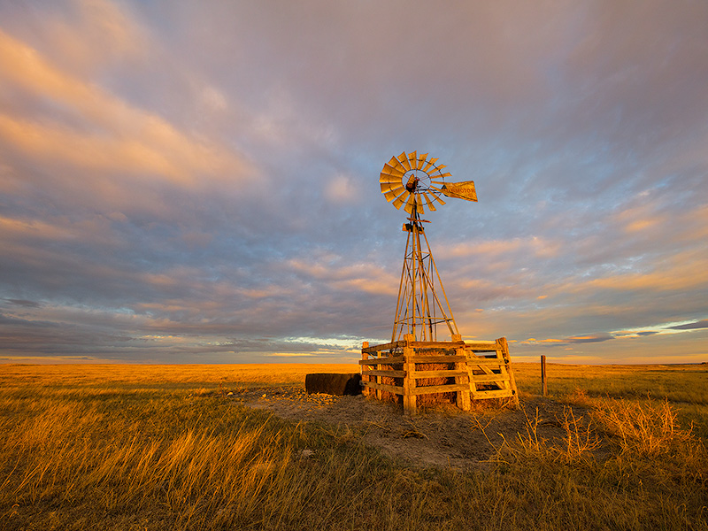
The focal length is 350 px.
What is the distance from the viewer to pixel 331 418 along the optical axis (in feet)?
37.0

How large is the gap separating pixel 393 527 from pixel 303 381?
29277mm

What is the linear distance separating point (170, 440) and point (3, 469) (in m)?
2.69

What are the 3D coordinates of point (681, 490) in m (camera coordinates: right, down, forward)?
(5.38, 3.72, 5.42)

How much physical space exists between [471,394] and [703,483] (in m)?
6.93

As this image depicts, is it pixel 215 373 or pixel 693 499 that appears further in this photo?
pixel 215 373

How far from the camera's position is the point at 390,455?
24.3 ft

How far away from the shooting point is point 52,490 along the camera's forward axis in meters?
5.38

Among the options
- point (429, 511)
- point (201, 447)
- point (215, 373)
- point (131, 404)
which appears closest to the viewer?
point (429, 511)

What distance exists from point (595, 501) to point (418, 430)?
4.79 meters

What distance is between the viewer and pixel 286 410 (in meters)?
12.7

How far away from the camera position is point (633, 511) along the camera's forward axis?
15.2 feet

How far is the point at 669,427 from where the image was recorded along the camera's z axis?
823 cm

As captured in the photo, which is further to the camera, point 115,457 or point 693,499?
point 115,457

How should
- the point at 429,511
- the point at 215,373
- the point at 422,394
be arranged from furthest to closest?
the point at 215,373 > the point at 422,394 > the point at 429,511

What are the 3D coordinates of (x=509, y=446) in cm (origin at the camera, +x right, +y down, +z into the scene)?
(351, 410, 761)

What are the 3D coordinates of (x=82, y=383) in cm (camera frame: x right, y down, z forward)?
(-2315, 1028, 3091)

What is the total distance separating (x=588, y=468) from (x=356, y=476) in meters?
4.44

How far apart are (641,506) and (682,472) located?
2148 millimetres

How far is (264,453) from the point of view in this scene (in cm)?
710

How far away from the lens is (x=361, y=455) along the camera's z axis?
23.4ft

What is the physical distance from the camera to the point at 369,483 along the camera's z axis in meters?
5.86

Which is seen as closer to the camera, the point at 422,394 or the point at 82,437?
the point at 82,437
